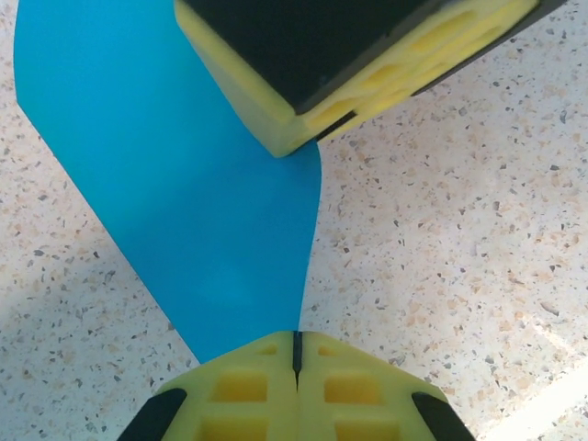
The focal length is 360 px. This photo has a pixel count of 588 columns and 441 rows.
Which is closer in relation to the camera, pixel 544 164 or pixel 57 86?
pixel 544 164

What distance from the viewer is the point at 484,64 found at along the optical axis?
0.15 metres

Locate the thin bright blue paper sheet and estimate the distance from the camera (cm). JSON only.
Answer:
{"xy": [184, 175], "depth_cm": 14.8}

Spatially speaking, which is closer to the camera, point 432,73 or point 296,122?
point 296,122

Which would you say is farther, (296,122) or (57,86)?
(57,86)

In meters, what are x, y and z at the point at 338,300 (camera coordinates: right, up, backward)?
(0.017, -0.031, -0.138)

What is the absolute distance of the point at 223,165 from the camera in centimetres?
14.2

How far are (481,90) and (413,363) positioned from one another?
0.11 metres

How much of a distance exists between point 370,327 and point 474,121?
92mm

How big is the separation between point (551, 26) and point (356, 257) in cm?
12.6

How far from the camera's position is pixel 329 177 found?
0.486 feet

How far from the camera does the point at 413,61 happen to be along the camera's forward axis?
6.5cm

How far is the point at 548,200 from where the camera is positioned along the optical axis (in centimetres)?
13.3

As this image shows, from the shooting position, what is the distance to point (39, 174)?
17.1 cm

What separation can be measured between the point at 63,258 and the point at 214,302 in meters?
0.08

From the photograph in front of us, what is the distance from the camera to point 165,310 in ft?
0.48

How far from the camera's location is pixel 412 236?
0.453 feet

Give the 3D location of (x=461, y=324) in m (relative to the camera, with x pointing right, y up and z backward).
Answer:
(0.061, -0.038, -0.129)
